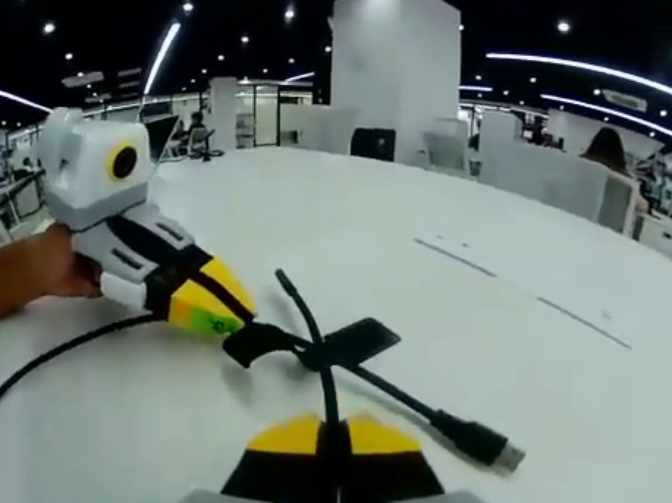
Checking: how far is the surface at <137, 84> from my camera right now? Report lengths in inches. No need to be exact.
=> 186in.
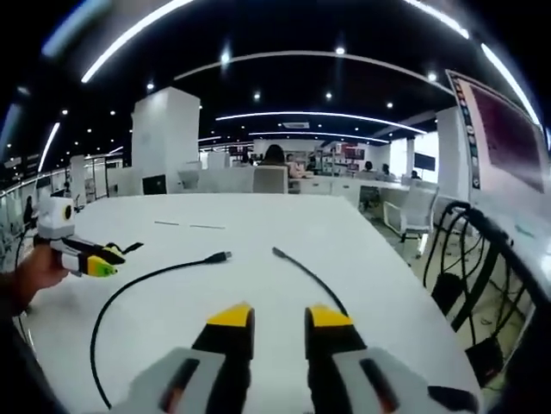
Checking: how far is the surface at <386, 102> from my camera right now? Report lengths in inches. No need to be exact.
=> 120in.
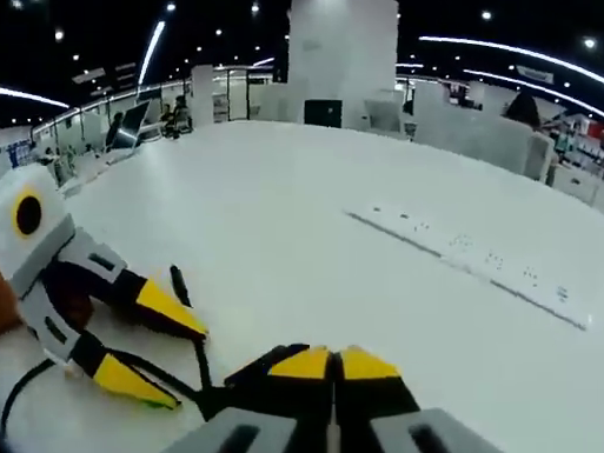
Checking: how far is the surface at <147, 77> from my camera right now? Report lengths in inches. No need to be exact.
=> 169in.
